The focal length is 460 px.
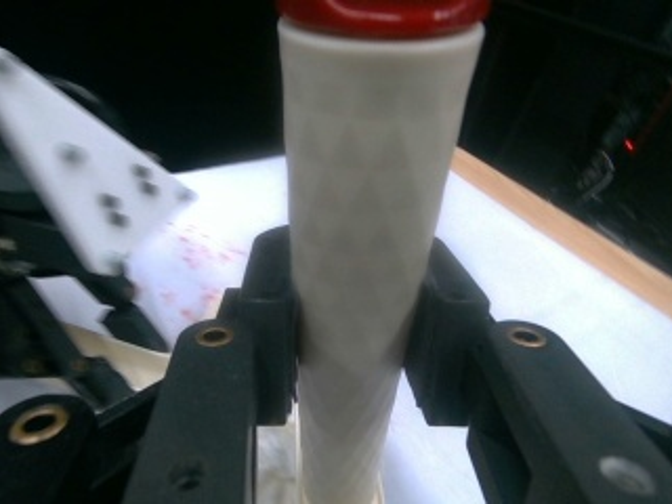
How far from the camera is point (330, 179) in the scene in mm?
65

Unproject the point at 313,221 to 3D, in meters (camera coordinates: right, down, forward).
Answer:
(-0.003, -0.005, 0.071)

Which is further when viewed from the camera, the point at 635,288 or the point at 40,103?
the point at 635,288

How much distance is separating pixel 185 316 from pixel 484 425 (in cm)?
23.9

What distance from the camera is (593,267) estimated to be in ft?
1.362

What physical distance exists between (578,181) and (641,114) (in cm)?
29.8

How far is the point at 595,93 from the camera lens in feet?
4.446

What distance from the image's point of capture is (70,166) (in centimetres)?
12.7

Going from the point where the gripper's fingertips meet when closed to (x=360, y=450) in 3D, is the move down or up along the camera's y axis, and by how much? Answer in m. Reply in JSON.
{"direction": "down", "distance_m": 0.038}

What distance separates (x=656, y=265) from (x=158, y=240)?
185.8 cm

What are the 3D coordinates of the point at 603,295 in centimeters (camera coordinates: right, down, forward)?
(21.9, 3.5, 38.6)

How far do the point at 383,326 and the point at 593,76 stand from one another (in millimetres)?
1492

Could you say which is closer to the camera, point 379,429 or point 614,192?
point 379,429

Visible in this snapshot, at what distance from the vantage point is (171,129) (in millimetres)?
433

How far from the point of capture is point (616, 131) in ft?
5.413

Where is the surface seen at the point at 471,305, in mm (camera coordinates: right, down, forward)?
(22, 9, 77)

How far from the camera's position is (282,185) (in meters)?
0.432

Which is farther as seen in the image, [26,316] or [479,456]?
[26,316]

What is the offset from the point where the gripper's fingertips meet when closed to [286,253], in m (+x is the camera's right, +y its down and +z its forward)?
(-0.012, -0.006, -0.020)

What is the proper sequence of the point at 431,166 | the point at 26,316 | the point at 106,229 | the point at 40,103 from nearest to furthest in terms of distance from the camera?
the point at 431,166 < the point at 40,103 < the point at 106,229 < the point at 26,316

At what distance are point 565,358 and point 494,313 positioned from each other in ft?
0.941

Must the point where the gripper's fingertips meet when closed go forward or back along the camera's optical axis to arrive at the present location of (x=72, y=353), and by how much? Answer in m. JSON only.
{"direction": "forward", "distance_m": 0.070}

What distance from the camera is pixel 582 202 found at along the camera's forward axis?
5.691 feet

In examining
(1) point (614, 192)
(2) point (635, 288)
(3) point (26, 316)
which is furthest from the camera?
(1) point (614, 192)

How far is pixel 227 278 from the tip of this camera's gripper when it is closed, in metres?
0.218

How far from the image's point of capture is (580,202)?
1.733 meters
